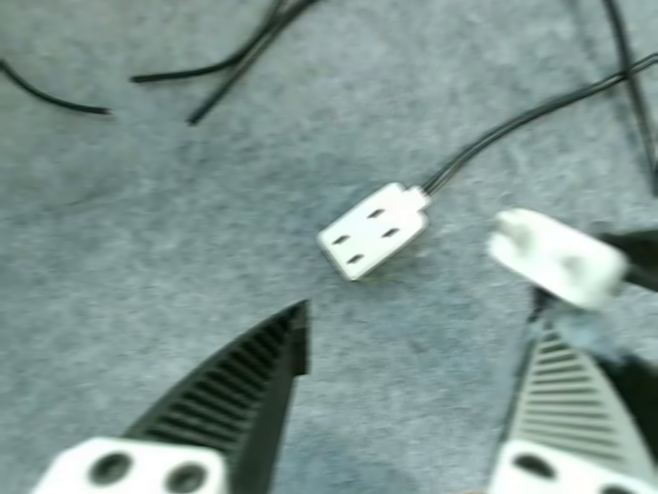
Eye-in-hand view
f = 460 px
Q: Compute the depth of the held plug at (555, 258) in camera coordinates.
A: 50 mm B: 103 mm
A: B
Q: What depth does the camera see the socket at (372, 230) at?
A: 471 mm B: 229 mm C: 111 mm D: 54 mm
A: B
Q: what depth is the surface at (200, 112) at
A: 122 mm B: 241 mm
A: B
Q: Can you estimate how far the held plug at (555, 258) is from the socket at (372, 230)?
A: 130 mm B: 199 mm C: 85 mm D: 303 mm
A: A
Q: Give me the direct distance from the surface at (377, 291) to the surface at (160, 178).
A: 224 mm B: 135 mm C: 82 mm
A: B
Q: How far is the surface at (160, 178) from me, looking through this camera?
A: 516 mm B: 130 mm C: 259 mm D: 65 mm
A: C
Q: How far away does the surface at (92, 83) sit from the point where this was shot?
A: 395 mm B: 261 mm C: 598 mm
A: B
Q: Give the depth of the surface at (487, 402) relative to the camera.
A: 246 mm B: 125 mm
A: A
